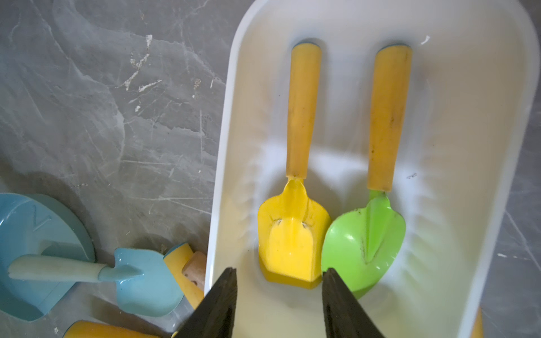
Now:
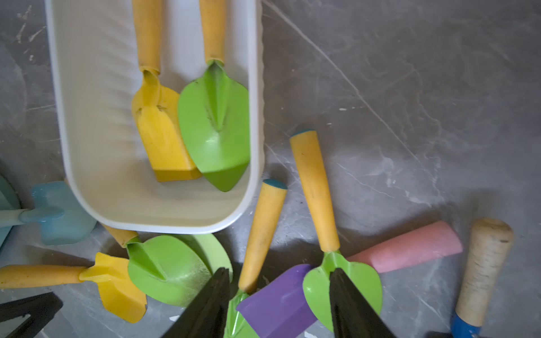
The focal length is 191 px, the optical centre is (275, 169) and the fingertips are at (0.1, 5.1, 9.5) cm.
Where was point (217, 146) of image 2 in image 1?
[357, 273]
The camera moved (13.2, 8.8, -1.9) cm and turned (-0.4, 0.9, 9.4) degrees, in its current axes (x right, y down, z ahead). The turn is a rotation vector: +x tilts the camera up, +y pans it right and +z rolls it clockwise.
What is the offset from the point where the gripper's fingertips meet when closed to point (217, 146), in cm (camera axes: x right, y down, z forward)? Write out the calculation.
In image 1: (357, 273)
Lens distortion: small
With the camera's turn undone = (357, 273) rotated by (0.4, -0.9, -9.4) degrees = (369, 256)
Shift in x = 369 - 217 = 152 px
Pixels from centre = 369 - 275 = 94 px
Depth = (focal length * move right - pixels from centre * move ahead) / shift = (191 * 13.2 - 94 * (-1.9)) / 152 = (2521.2 - (-178.6)) / 152 = 2699.8 / 152 = 17.8 cm
Right of the camera = (x - centre x) * depth / focal length = (217 - 275) * 17.8 / 191 = -5.4 cm
Down from the camera = (y - centre y) * depth / focal length = (146 - 169) * 17.8 / 191 = -2.1 cm
Offset = (right, down, depth) - fingertips = (-5.4, -2.1, 17.8) - (0.1, 5.1, 9.5) = (-5.5, -7.2, 8.3) cm
Is that point where the fingertips would close? no
